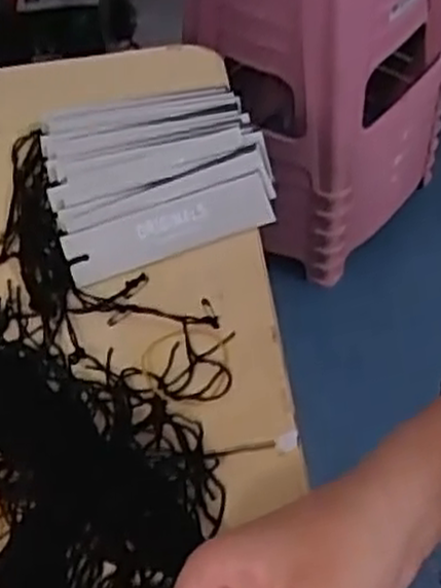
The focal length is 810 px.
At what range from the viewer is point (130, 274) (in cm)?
47.1

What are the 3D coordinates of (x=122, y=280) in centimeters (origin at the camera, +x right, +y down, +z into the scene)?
(-5.7, -0.8, 46.8)

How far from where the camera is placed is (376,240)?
1368 mm

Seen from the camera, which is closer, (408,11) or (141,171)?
(141,171)

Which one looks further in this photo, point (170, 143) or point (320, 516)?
point (170, 143)

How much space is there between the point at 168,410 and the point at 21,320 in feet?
0.35

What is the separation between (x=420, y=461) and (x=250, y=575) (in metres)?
0.09

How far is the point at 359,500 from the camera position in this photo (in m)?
0.30

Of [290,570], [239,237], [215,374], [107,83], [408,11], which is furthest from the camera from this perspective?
[408,11]

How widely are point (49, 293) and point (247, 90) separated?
1.04 m

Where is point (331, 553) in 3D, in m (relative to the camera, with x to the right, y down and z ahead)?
(0.039, 0.092, 0.283)

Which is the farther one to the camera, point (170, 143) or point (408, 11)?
point (408, 11)

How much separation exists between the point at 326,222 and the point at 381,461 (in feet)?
3.16

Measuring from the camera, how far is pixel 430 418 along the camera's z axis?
13.84 inches

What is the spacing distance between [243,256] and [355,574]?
23.1cm

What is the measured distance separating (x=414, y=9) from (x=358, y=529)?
1019 mm

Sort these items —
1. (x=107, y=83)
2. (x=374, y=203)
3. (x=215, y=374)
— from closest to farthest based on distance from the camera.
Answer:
(x=215, y=374) < (x=107, y=83) < (x=374, y=203)

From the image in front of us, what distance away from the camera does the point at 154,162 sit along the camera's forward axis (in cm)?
50.5

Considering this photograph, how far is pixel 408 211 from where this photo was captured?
1.43m

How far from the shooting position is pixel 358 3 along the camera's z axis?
101.9 cm

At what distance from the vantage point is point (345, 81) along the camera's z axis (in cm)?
108.5

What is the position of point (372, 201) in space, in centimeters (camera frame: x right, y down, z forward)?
(24.3, -14.6, 130.9)

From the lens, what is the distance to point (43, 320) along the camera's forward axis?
455 mm
